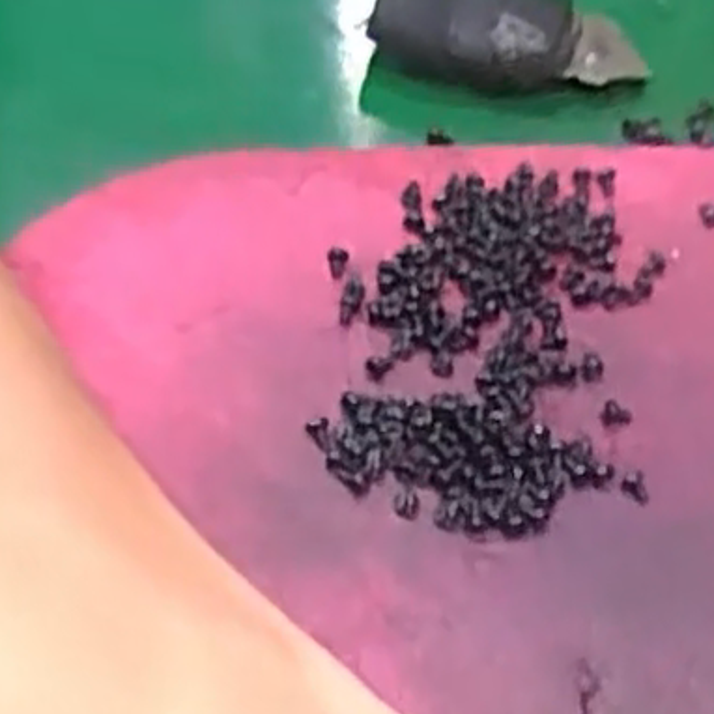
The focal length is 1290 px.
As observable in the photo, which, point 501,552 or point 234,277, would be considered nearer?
point 501,552

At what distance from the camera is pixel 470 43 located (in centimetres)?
33.0

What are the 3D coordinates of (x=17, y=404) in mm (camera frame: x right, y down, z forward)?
(-52, 7, 200)

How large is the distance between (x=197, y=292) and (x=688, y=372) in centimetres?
11.0

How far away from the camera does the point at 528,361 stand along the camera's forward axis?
0.921 ft

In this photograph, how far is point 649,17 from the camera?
0.362 meters

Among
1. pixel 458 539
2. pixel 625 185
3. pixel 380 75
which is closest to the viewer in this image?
pixel 458 539

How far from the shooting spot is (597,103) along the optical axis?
1.124ft

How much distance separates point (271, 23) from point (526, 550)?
0.175 meters

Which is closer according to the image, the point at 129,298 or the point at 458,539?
the point at 458,539

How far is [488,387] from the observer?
0.275 m

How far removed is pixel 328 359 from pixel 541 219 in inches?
2.48

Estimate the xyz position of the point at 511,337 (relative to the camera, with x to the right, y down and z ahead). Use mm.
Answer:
(34, -4, 283)

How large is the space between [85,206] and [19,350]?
3.66 inches

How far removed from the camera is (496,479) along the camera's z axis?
0.261 metres

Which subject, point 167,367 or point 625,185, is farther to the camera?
point 625,185

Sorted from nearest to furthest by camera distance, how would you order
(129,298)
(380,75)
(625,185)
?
(129,298) → (625,185) → (380,75)

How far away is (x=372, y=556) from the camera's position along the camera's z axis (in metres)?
0.255

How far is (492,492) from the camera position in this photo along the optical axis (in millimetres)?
260

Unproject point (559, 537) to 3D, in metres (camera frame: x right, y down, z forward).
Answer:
(0.041, 0.037, 0.259)

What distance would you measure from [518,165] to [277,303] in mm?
71

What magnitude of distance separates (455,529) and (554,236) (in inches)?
3.16

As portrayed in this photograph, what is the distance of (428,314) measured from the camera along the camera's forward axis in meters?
0.285
